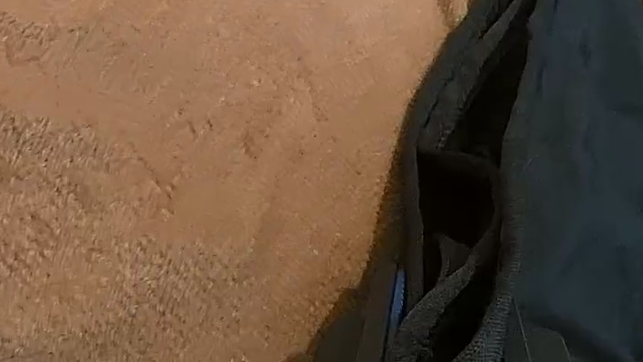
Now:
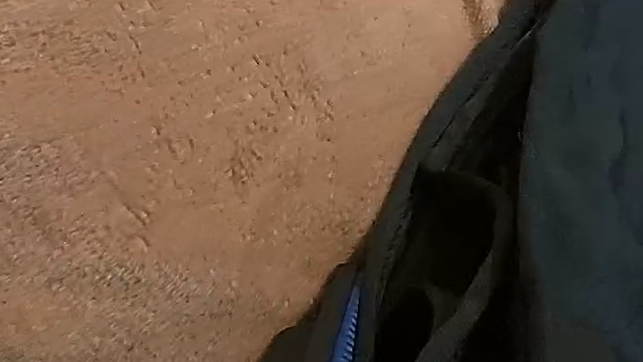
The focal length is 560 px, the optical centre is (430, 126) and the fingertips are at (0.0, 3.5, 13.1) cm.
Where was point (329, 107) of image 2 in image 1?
[323, 91]
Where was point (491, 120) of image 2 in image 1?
[470, 103]
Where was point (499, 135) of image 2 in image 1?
[474, 116]
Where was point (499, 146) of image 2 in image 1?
[473, 127]
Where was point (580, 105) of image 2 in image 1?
[558, 88]
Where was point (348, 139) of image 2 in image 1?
[343, 120]
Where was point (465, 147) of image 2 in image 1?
[452, 128]
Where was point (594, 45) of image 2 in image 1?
[567, 31]
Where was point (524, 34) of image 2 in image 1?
[493, 24]
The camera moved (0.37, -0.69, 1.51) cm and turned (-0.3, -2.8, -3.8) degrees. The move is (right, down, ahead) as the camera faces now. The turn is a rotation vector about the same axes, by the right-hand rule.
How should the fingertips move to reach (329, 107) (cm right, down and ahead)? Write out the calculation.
In image 1: (323, 91)
Lens distortion: small
Corrected for the turn = (323, 91) rotated by (0.3, 2.8, 3.8) degrees = (354, 82)
Shift in x = 354 − 329 = 25 px
Pixels from centre = 354 − 430 = -76 px
Depth = (focal length × move right − pixels from centre × move ahead) / shift = (560 × 0.37 − (-76) × 1.51) / 25 = (207.2 − (-114.76)) / 25 = 321.96 / 25 = 12.9 cm
Right of the camera = (x − centre x) × depth / focal length = (329 − 430) × 12.9 / 560 = -2.3 cm
Down from the camera = (y − centre y) × depth / focal length = (107 − 126) × 12.9 / 560 = -0.4 cm
Offset = (right, down, depth) − fingertips = (-2.3, -0.4, 12.9) − (0.0, 3.5, 13.1) = (-2.3, -3.9, -0.2) cm
Would closing now pinch that exact spot? no
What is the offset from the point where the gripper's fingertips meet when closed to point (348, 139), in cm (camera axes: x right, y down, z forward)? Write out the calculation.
In image 1: (343, 120)
Lens distortion: small
Corrected for the turn = (343, 120) rotated by (0.3, 2.8, 3.8) degrees = (371, 112)
Shift in y = 112 − 139 = -27 px
Pixels from centre = 112 − 126 = -14 px
Depth = (focal length × move down − pixels from centre × move ahead) / shift = (560 × (-0.69) − (-14) × 1.51) / (-27) = (-386.4 − (-21.14)) / (-27) = -365.26 / (-27) = 13.5 cm
Right of the camera = (x − centre x) × depth / focal length = (348 − 430) × 13.5 / 560 = -2.0 cm
Down from the camera = (y − centre y) × depth / focal length = (139 − 126) × 13.5 / 560 = 0.3 cm
Offset = (right, down, depth) − fingertips = (-2.0, 0.3, 13.5) − (0.0, 3.5, 13.1) = (-2.0, -3.2, 0.4) cm
Would closing now pinch that exact spot? no
